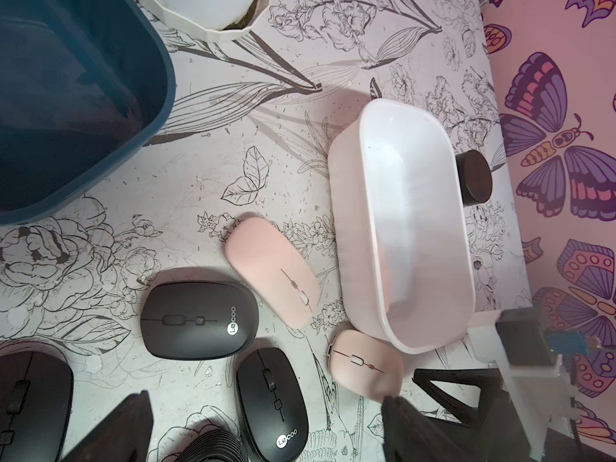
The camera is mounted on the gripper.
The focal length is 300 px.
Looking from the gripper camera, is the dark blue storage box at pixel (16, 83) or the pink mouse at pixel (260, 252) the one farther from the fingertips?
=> dark blue storage box
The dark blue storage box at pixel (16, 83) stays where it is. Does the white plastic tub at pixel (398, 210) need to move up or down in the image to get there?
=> up
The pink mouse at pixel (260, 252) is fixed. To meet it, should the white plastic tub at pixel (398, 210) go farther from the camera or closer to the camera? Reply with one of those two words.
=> closer
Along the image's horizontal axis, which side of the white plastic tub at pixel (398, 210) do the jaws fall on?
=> left
